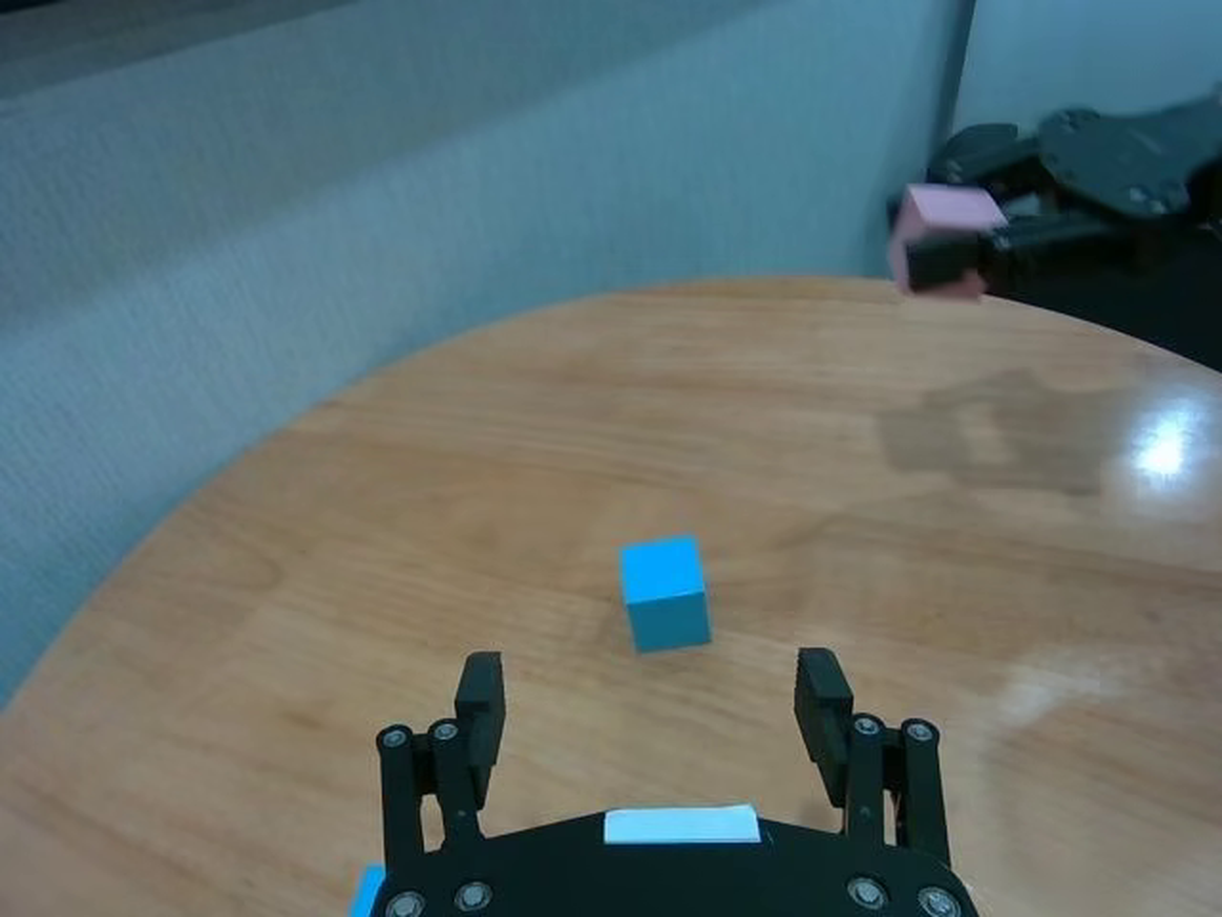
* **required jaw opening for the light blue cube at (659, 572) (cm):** 3
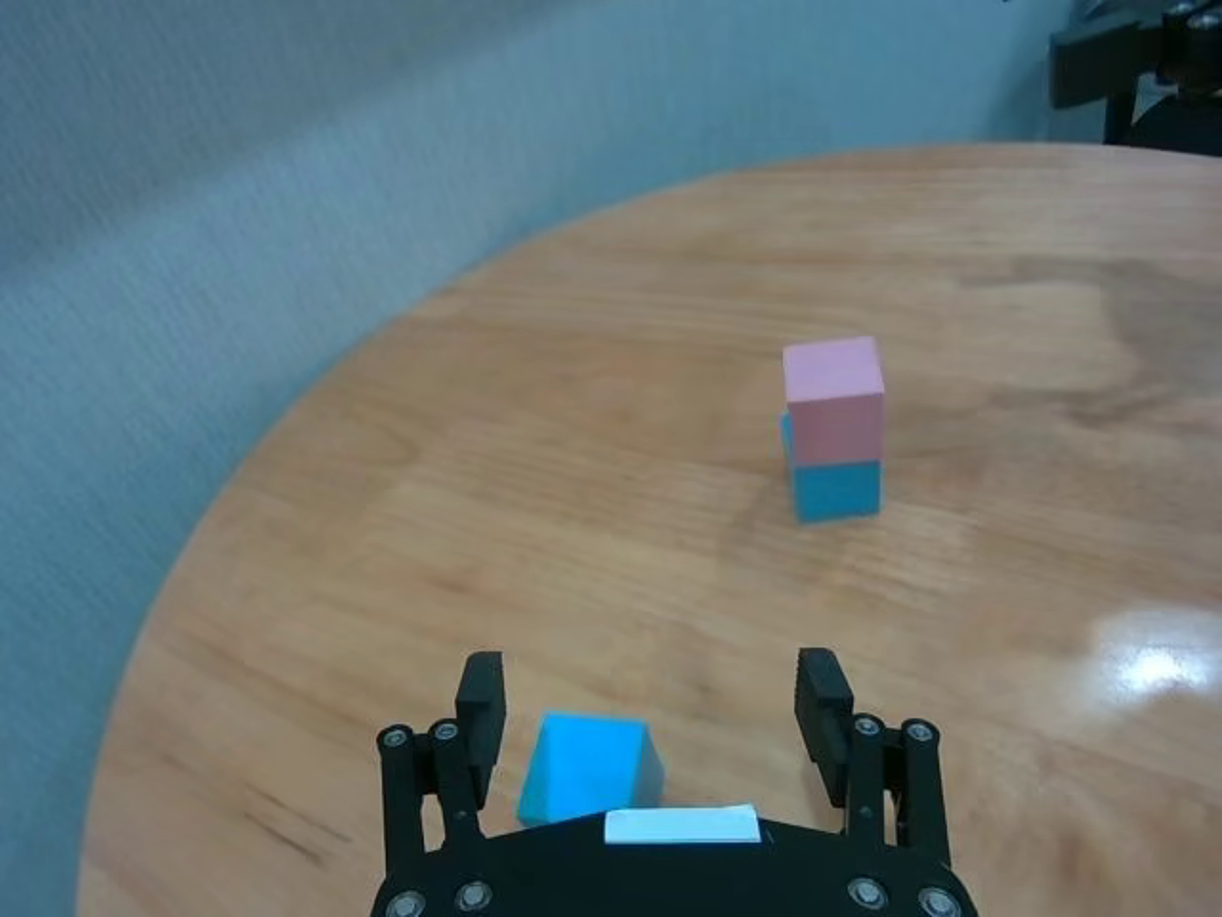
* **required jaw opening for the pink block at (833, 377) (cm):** 3
